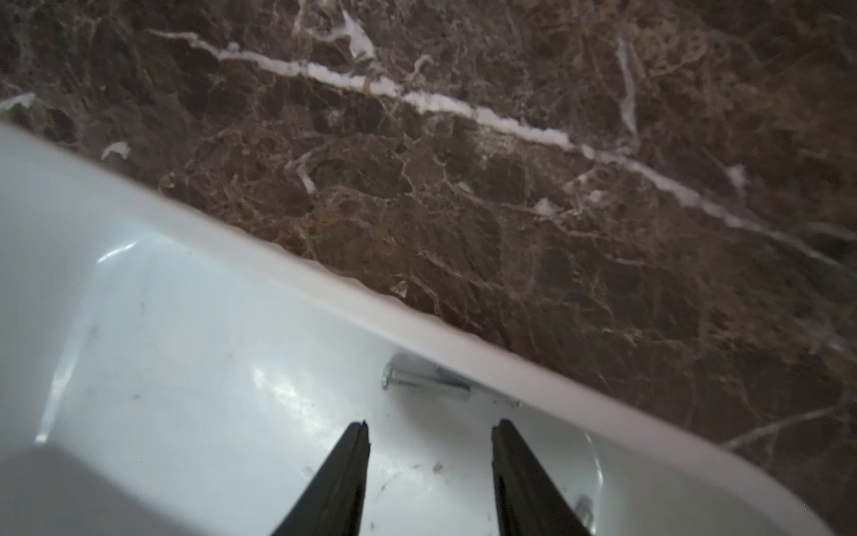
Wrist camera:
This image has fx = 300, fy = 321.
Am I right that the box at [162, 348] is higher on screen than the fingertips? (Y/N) Y.
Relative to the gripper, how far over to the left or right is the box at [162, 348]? Left by 10.7 cm.
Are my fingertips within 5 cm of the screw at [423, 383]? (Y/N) Y.
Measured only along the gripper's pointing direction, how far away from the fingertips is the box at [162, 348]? Around 3.2 cm.
